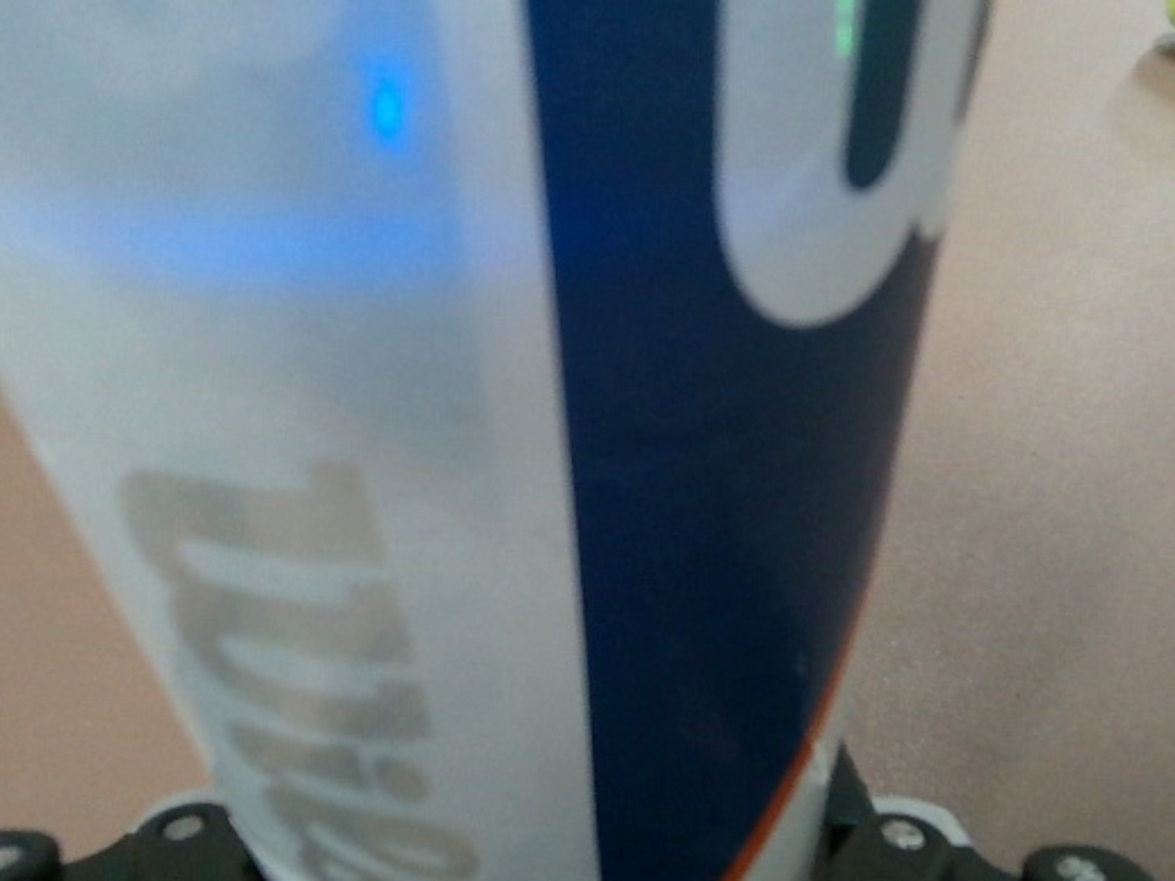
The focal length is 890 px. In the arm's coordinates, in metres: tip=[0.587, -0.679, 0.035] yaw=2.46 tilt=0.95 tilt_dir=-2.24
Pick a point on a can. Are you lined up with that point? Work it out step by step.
Can: at (433, 256)
Going straight down, the gripper lands at: (584, 859)
Gap right in the image ≈ 0.001 m
Gap up in the image ≈ -0.031 m, ignoring height (the point only appears above the landing spot because of the viewpoint)
Image right, in the arm's axes = (cos(yaw), sin(yaw)) = (cos(2.46), sin(2.46)) = (-0.777, 0.630)
Image up, in the arm's axes = (-sin(yaw), cos(yaw)) = (-0.630, -0.777)
Move = gap right × image right + gap up × image up = 0.001 × (-0.777, 0.630) + (-0.031) × (-0.630, -0.777) = (0.019, 0.025) m
Goal = tip + move = (0.587, -0.679) + (0.019, 0.025) = (0.606, -0.654) m
Distance to move = √(0.019² + 0.025²) = 0.031 m
Lined up (within 0.02 m)? 0.031 ≥ 0.02, so no
